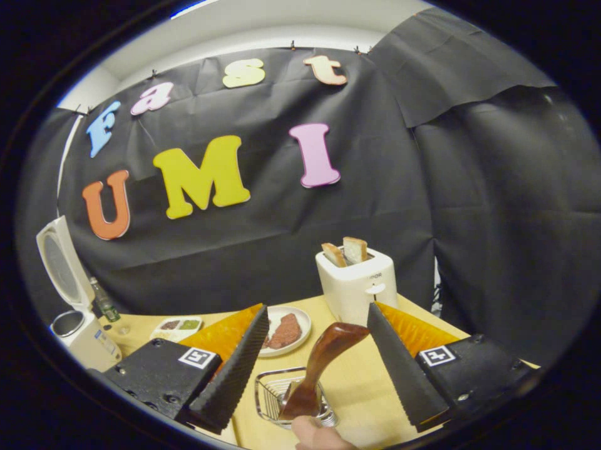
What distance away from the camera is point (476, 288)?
21.13 inches

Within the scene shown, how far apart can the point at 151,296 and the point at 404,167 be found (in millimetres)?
1291

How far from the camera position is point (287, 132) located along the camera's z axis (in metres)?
0.733

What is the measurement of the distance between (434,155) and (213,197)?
2.997 feet

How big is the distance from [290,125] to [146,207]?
0.707 meters

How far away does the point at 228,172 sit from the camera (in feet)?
2.339

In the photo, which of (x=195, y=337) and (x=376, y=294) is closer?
(x=195, y=337)

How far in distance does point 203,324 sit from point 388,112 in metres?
1.187

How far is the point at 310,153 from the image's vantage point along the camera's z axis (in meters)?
0.748

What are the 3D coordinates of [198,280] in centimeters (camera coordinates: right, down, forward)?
(-42.3, 25.5, 71.6)

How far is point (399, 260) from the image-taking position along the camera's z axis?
0.786 meters

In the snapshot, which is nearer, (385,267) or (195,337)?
(195,337)

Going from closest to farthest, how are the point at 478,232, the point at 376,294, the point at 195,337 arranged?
the point at 195,337
the point at 376,294
the point at 478,232

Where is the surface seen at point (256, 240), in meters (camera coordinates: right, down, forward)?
(-0.170, 0.066, 0.755)

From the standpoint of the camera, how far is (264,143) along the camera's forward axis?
0.722 metres

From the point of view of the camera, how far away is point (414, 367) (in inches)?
2.19

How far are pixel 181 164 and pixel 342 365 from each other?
34.21 inches

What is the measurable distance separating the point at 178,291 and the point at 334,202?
2.580 feet

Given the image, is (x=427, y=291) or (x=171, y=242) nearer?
(x=171, y=242)

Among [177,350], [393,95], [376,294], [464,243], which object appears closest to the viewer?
[177,350]

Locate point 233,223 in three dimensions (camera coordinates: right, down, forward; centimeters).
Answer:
(-25.5, -0.8, 73.6)

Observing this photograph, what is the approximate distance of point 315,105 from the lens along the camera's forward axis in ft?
2.412

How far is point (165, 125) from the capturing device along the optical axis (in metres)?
0.617
